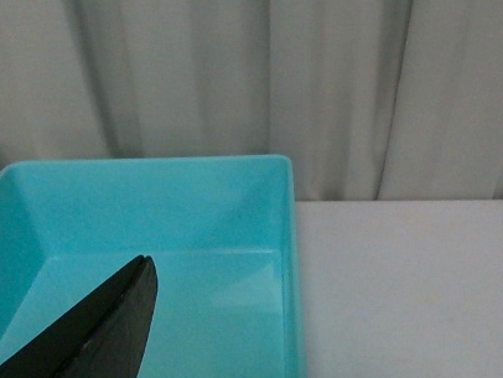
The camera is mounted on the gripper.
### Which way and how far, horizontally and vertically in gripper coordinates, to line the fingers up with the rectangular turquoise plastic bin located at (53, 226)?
Left 233 mm / down 208 mm.

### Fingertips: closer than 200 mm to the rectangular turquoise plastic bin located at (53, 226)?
No.

